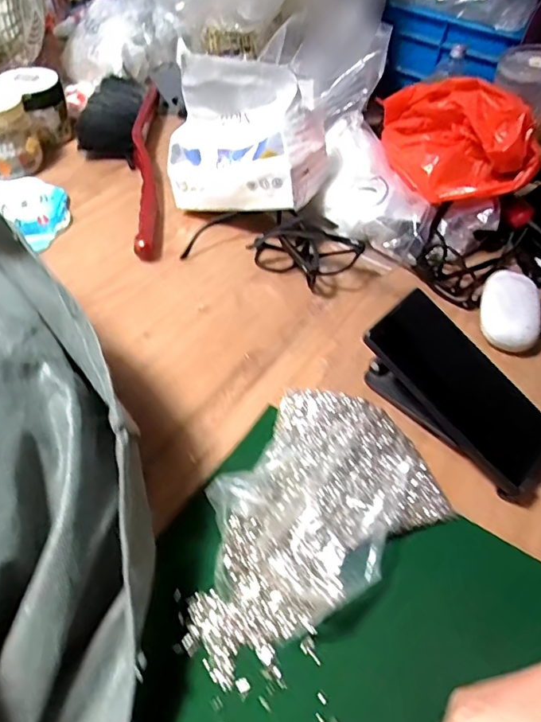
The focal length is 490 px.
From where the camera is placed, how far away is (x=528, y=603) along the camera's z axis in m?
0.328

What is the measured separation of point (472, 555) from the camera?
0.349 meters

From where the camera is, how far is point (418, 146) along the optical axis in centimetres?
55.0

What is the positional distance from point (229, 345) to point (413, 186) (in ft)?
0.965

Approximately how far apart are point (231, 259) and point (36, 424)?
0.292 m

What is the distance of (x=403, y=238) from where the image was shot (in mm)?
535

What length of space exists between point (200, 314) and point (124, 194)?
0.726 feet

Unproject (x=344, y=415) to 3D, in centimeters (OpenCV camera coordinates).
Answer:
(5.6, 4.2, 37.7)

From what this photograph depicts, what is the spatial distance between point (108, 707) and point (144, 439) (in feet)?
0.603

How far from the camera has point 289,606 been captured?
1.048 feet

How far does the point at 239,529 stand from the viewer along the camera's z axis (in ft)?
1.134

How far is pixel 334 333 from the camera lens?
1.587ft

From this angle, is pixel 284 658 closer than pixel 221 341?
Yes

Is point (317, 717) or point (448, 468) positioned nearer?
point (317, 717)

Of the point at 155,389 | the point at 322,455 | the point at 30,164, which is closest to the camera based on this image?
the point at 322,455

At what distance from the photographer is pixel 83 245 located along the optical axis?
540mm

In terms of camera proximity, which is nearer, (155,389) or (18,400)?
(18,400)

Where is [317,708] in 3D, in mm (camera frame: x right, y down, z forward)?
(27, 203, 288)

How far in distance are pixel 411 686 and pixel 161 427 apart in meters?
0.251

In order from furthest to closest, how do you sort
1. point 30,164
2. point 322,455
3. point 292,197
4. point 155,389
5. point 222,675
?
point 30,164 > point 292,197 > point 155,389 > point 322,455 > point 222,675

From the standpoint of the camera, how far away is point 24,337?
0.322m

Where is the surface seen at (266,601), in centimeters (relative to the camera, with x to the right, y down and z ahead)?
(-0.3, 15.7, 32.1)

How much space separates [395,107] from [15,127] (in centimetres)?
46.2
